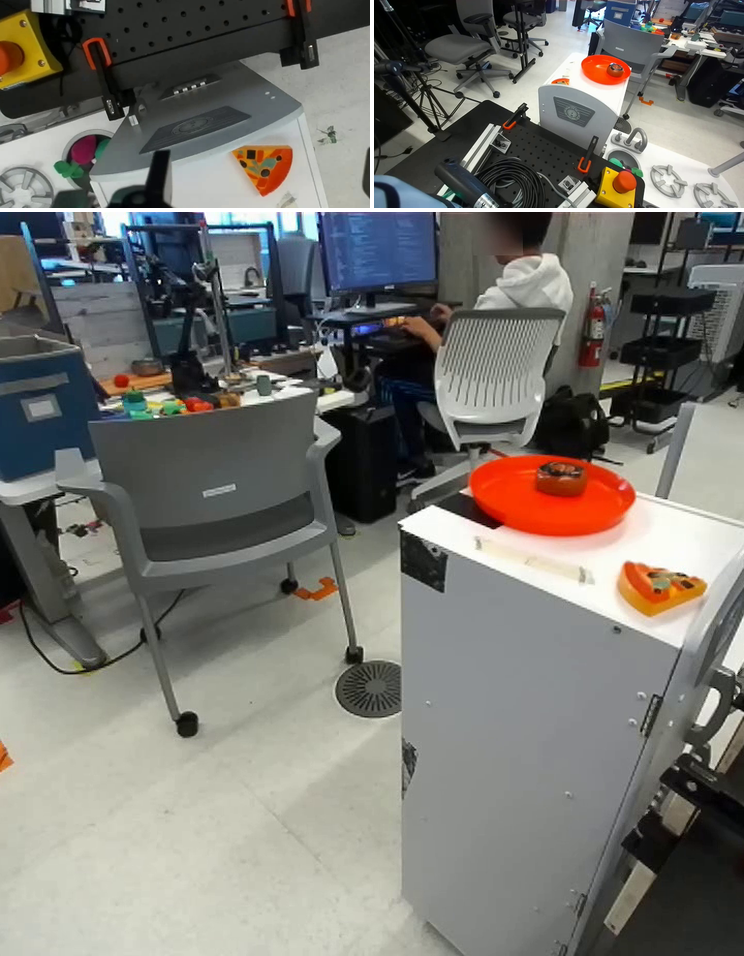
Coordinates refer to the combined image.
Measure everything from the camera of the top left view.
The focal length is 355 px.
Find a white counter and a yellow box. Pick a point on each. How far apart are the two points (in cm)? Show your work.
White counter: at (205, 189), depth ≈ 41.9 cm
Yellow box: at (37, 53), depth ≈ 42.0 cm
Offset across the image ≈ 25.6 cm
Depth offset = 42.0 − 41.9 = 0.1 cm
Total distance = √(offset across the image² + depth offset²) = √(25.6² + 0.1²) = 25.6 cm
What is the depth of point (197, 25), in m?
0.468
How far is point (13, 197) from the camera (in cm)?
80.3
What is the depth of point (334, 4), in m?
0.477
